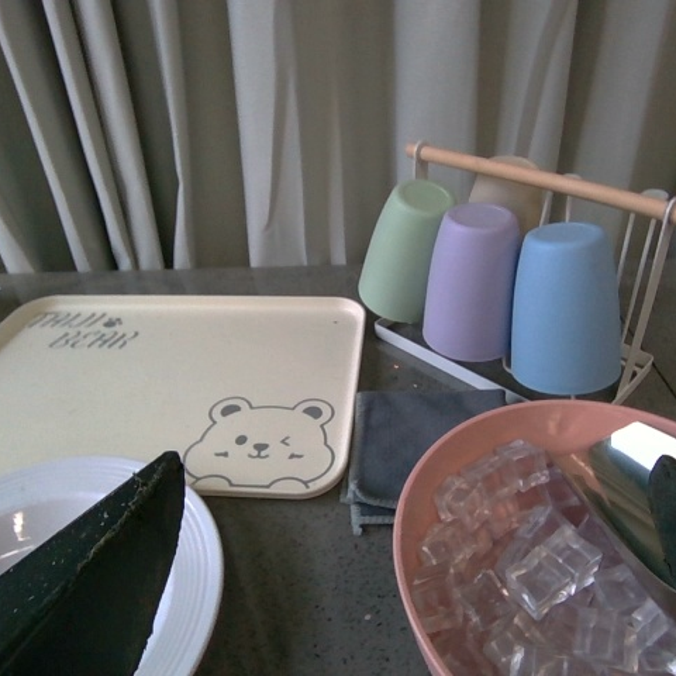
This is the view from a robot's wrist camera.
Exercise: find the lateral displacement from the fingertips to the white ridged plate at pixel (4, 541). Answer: Around 23.8 centimeters to the left.
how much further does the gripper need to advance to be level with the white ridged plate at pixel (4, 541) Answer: About 16.3 centimeters along the axis.
